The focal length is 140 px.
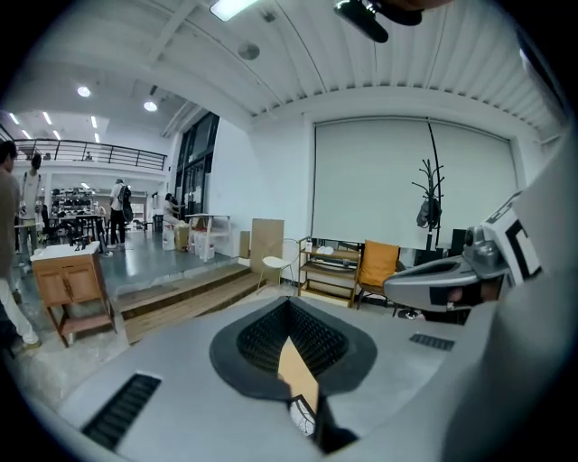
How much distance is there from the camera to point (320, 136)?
6.236 ft

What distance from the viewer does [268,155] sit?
2.109 m

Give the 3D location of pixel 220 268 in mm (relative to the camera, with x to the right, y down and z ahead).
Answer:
(-1068, 589, 1992)

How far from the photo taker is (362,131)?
5.236ft

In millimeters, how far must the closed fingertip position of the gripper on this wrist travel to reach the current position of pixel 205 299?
1692

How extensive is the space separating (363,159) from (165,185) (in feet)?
21.558

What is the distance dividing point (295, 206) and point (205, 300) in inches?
65.57

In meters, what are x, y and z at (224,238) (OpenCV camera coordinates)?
(-1.185, 0.138, 2.392)

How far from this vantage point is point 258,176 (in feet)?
7.279

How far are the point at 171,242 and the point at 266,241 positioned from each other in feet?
7.083

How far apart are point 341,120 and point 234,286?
292.0 cm

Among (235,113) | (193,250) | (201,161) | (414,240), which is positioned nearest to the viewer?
(414,240)

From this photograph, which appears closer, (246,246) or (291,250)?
(291,250)

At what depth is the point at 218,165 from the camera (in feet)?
9.032

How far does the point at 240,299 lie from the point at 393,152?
2.804 meters

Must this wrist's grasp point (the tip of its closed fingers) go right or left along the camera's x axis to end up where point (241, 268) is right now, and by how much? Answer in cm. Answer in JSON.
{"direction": "left", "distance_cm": 76.6}

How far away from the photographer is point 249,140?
2.294 m

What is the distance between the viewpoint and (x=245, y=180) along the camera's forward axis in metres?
2.369

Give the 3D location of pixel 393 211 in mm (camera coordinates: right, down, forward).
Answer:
(1361, -256, 1512)

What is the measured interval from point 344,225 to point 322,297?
1002 mm

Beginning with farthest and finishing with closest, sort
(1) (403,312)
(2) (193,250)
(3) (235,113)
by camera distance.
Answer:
(2) (193,250), (3) (235,113), (1) (403,312)

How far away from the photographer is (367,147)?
1.598 metres

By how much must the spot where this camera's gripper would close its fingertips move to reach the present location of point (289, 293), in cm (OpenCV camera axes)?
(0.6, 82.0, 169.6)

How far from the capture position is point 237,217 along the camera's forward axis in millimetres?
2483

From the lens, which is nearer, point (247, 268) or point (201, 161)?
point (247, 268)

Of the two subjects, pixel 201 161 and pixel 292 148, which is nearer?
pixel 292 148

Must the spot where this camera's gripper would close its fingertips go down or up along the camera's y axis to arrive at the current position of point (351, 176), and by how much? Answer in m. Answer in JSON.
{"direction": "up", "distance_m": 0.824}
